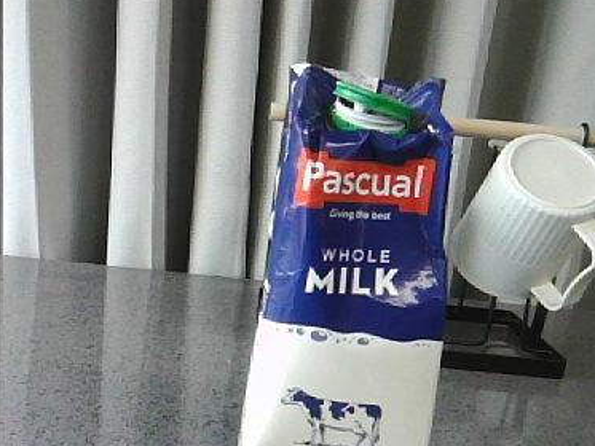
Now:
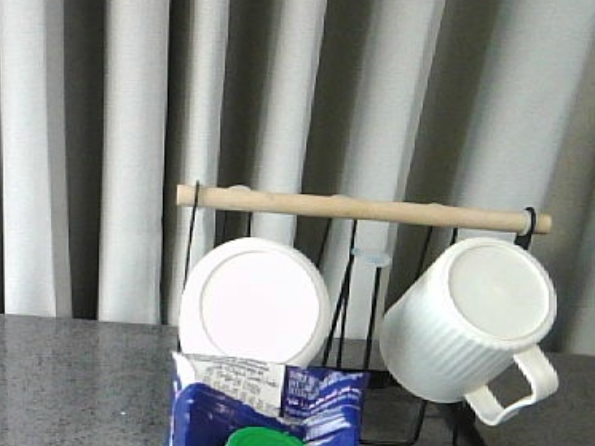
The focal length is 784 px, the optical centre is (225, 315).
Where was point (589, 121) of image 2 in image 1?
out of view
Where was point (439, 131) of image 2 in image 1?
[500, 101]
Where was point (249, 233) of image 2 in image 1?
hidden
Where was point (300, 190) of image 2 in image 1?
hidden
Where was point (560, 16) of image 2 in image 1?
out of view
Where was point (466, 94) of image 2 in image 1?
[524, 66]
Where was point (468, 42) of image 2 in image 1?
[524, 19]
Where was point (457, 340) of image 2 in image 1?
[521, 211]
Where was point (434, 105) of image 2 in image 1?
[495, 77]
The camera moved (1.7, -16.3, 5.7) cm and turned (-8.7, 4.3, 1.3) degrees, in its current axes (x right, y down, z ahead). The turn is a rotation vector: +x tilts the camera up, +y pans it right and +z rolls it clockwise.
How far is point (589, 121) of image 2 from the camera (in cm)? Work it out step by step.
In image 1: out of view, so can't triangulate
Estimated depth ~ 67.2 cm
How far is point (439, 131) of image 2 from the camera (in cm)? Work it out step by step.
In image 1: (500, 101)
Lens distortion: small
Corrected for the turn = (500, 101) rotated by (8.7, -4.3, -1.3) degrees = (442, -33)
Parallax in y = -33 - 131 = -164 px
Pixels from centre = -33 - 315 = -348 px
Depth = (focal length * move down - pixels from centre * move ahead) / parallax = (784 * (-16.3) - (-348) * 5.7) / (-164) = (-12779.2 - (-1983.6)) / (-164) = -10795.6 / (-164) = 65.8 cm
